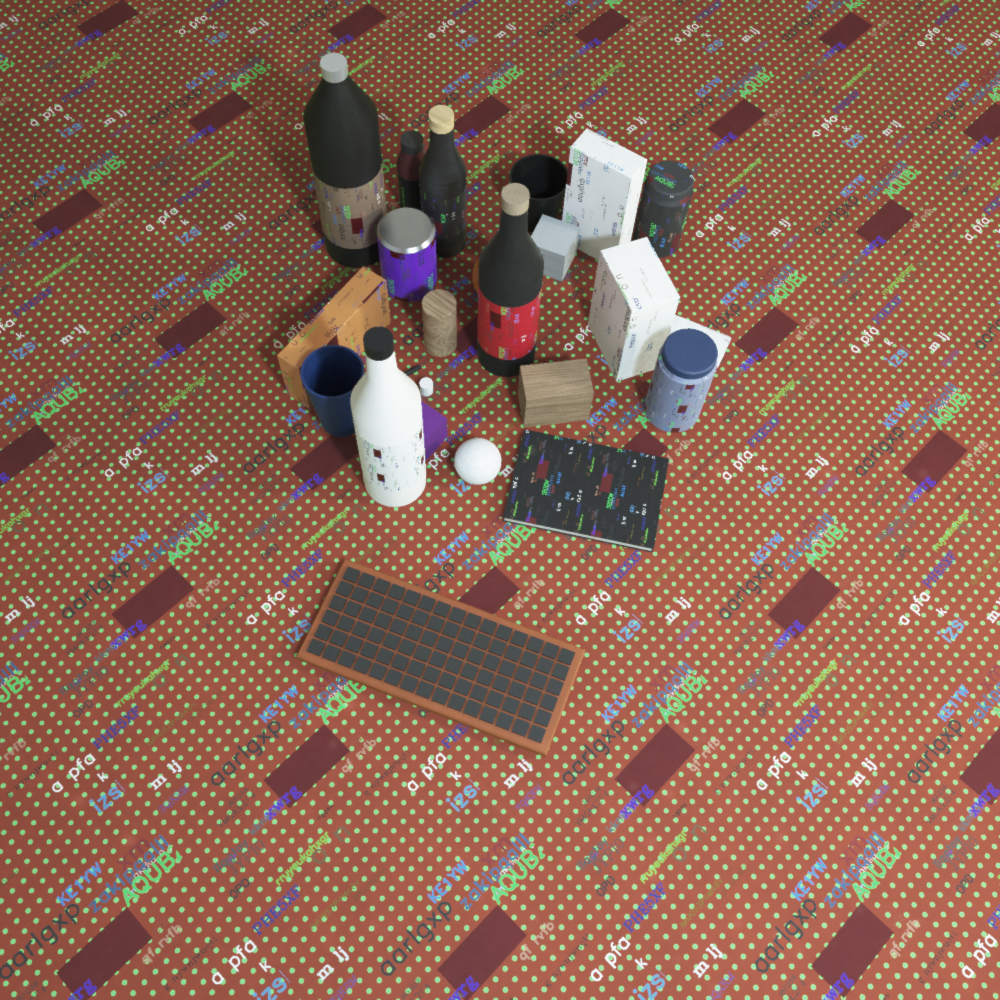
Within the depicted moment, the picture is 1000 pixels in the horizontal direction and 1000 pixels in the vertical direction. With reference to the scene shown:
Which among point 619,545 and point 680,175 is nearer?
point 619,545

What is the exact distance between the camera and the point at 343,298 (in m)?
1.375

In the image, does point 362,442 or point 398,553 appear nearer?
point 362,442

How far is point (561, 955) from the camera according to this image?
1.132 meters

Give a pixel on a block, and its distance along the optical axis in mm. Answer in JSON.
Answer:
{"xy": [556, 245], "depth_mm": 1468}

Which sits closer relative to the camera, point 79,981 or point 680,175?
point 79,981

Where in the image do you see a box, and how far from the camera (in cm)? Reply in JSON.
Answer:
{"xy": [631, 307], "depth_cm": 130.3}

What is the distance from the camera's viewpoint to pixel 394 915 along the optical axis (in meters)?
1.144

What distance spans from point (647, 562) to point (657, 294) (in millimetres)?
318

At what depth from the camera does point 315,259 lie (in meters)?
1.513

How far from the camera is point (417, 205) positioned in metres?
1.521

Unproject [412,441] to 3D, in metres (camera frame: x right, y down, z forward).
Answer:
(-0.097, -0.065, 1.231)

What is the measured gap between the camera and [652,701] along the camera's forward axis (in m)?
1.252

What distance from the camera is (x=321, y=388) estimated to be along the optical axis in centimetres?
137.1

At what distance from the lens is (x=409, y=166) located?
4.786 ft

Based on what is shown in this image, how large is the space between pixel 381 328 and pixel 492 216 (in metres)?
0.516

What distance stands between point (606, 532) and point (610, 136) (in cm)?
64.4

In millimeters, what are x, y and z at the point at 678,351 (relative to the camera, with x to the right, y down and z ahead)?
(208, -173, 1297)

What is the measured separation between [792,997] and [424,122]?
1.239 metres
